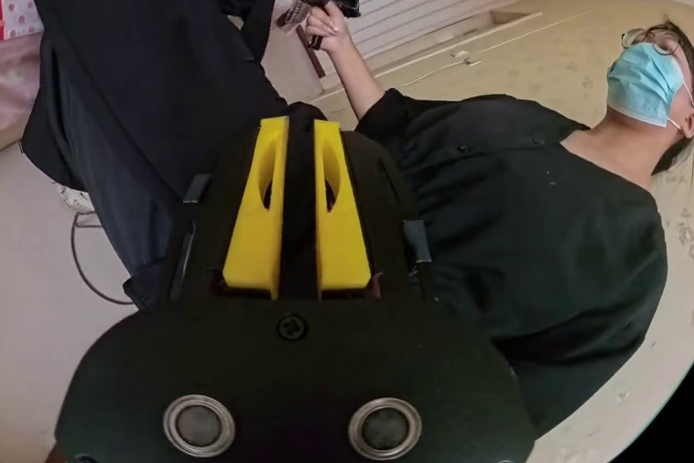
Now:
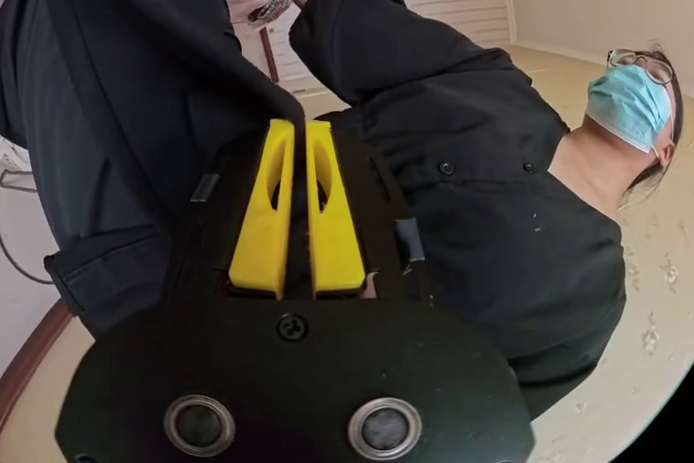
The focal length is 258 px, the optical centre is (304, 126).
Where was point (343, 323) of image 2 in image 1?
on the gripper
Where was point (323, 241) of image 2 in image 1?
moved
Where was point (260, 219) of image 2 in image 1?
moved
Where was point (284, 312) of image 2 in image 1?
on the gripper
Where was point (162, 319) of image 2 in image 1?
on the gripper
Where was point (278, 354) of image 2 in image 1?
on the gripper
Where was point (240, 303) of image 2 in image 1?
on the gripper
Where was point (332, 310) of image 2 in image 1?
on the gripper
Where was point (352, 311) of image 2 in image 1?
on the gripper
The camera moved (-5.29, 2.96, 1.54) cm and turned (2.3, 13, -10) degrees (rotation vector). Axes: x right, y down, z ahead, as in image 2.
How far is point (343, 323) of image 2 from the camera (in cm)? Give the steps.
In image 1: it moves with the camera, so can't triangulate
Depth by eye ≈ 4.6 cm
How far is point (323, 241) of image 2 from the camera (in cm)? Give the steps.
In image 1: it moved, so can't triangulate
Depth by eye ≈ 7.1 cm
